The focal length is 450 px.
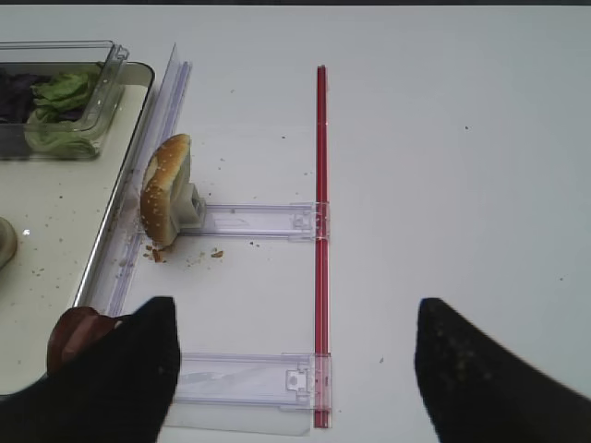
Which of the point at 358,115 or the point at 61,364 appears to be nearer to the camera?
the point at 61,364

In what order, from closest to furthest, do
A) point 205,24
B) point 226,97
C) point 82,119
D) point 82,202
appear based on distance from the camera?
point 82,202, point 82,119, point 226,97, point 205,24

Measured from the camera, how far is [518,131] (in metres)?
0.477

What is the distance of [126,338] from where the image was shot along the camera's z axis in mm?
93

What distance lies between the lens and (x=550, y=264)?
38.2cm

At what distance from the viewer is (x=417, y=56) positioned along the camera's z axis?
0.557 meters

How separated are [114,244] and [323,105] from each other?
0.861 feet

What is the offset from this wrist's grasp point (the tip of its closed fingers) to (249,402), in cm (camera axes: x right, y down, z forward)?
(-3.4, 10.4, 19.9)

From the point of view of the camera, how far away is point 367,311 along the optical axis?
359mm

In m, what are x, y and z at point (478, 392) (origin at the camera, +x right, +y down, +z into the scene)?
(0.033, 0.034, 0.083)

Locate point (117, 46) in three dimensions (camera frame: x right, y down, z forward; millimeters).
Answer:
(-198, -177, 499)

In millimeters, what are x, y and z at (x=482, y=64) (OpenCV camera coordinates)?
(222, -173, 547)

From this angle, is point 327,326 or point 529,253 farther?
point 529,253

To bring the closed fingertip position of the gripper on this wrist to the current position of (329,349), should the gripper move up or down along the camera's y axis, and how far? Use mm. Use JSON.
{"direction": "down", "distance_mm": 74}

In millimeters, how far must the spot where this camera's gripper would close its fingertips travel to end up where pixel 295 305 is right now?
247

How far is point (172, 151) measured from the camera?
13.79 inches

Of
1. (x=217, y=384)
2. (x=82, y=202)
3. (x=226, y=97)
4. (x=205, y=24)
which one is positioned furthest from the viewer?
(x=205, y=24)

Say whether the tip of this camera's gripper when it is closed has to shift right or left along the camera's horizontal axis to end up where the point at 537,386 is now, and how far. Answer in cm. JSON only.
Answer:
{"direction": "right", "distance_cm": 4.1}

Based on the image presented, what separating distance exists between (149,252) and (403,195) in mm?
238

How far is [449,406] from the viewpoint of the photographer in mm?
97

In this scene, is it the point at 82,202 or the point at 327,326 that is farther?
the point at 82,202

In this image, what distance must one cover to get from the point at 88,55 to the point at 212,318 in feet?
1.107

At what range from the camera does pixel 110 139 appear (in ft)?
1.557

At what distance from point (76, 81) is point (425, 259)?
1.324 feet

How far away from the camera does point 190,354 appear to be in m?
0.339

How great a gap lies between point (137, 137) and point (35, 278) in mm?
166

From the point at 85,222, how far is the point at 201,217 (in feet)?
0.351
